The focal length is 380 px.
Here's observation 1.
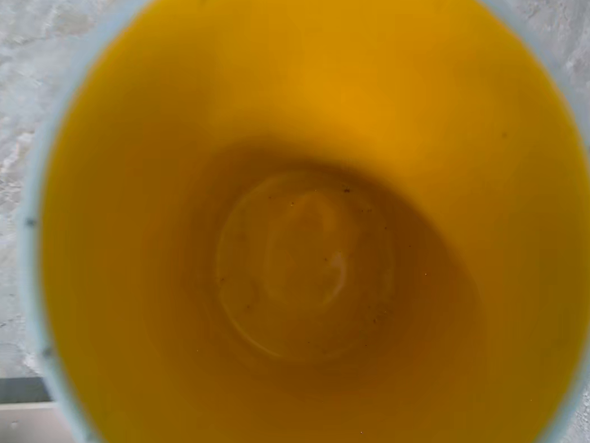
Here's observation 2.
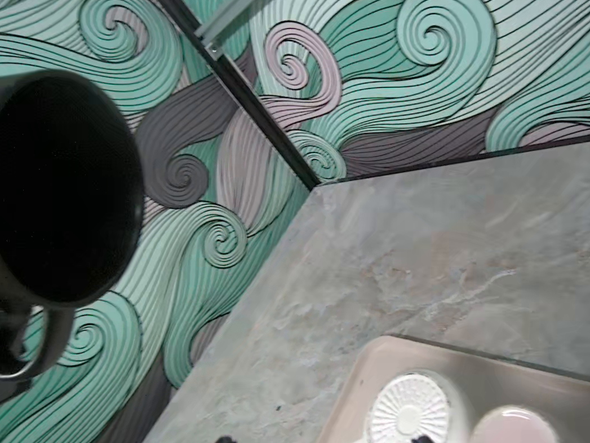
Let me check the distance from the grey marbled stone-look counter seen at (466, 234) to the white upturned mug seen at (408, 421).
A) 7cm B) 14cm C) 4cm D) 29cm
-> D
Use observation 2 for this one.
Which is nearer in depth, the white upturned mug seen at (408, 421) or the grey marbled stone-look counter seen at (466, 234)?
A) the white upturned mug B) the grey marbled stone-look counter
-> A
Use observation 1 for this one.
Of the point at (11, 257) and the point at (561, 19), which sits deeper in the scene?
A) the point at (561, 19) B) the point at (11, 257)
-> A
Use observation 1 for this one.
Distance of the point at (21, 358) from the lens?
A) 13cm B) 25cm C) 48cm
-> B
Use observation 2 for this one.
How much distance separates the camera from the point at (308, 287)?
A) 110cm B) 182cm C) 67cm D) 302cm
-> C
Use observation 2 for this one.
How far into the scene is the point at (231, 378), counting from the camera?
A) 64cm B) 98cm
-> A
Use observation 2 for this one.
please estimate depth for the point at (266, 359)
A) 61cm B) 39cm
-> A
